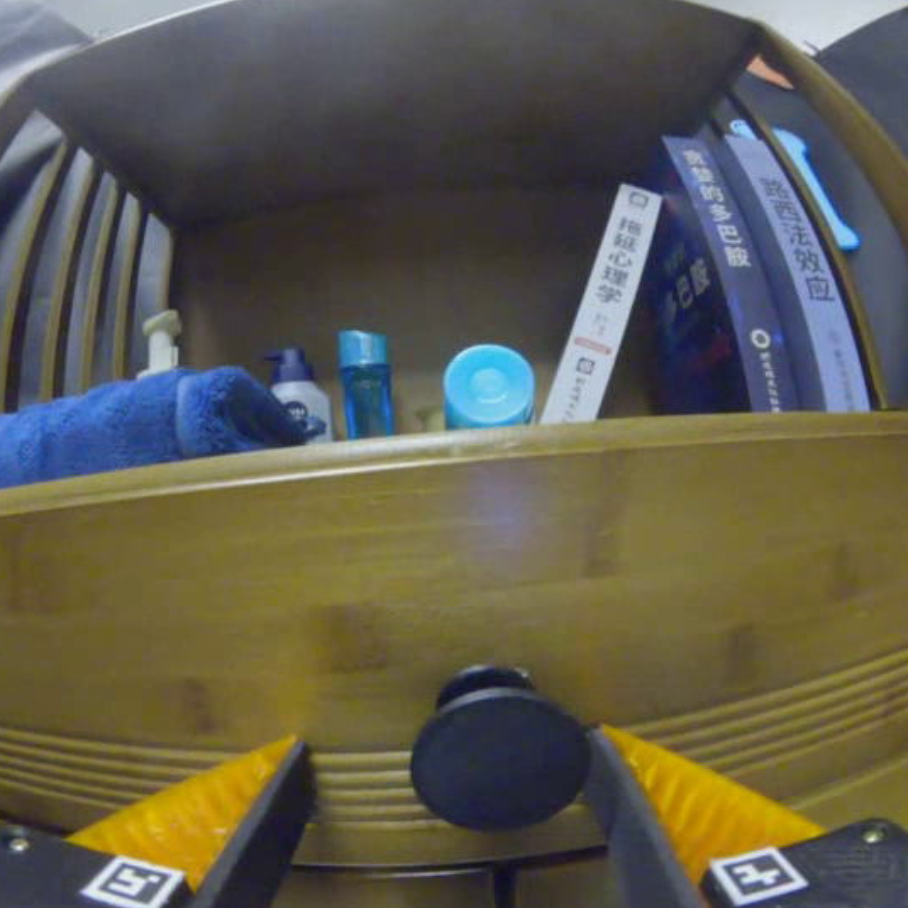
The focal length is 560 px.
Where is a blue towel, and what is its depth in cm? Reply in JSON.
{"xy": [173, 415], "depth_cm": 20.1}
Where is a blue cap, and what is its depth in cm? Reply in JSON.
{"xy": [488, 387], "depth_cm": 17.5}
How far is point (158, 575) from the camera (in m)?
0.14
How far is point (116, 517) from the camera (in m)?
0.14
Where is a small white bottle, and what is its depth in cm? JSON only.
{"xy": [293, 387], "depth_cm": 43.1}
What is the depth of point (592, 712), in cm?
14.7
